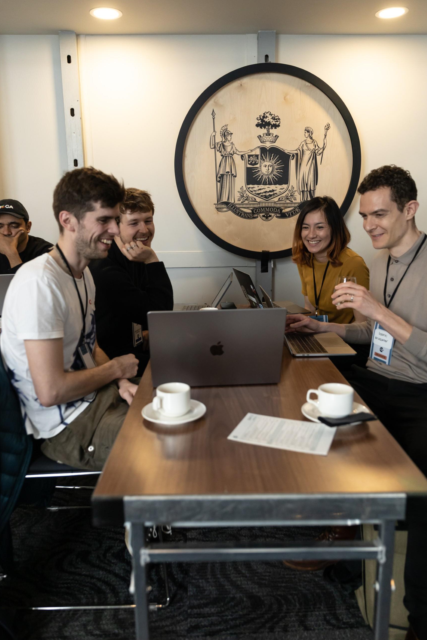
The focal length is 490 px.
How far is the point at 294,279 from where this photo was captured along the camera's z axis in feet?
10.5

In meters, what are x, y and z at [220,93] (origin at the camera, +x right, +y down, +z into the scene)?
(0.04, -1.31, 2.91)

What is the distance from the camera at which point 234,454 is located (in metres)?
1.03

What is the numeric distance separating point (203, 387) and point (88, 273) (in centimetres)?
73

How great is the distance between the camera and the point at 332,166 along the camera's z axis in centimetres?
301

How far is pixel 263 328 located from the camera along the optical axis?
4.42ft

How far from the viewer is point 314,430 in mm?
1133

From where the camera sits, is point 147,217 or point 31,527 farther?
point 147,217

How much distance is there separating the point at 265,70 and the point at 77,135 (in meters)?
1.15

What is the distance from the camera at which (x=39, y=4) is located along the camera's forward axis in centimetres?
241

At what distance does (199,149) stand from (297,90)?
662 mm

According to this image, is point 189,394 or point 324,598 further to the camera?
point 324,598

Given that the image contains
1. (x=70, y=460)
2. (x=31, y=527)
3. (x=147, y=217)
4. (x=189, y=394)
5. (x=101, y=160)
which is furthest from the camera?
(x=101, y=160)

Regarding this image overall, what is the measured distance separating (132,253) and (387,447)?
1.67m

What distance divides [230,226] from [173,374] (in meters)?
1.81

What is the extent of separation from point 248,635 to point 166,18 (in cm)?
279

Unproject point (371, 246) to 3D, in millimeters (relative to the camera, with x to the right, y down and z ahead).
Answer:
(1013, -466, 3188)

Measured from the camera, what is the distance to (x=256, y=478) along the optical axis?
93cm

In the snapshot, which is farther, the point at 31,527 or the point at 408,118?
the point at 408,118

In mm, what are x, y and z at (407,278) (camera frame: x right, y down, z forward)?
(731, -156, 1880)

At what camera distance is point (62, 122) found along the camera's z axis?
2932 mm

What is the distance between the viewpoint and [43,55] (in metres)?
2.87

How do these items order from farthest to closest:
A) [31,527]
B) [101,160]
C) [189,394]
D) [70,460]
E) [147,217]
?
[101,160] > [147,217] > [31,527] > [70,460] > [189,394]
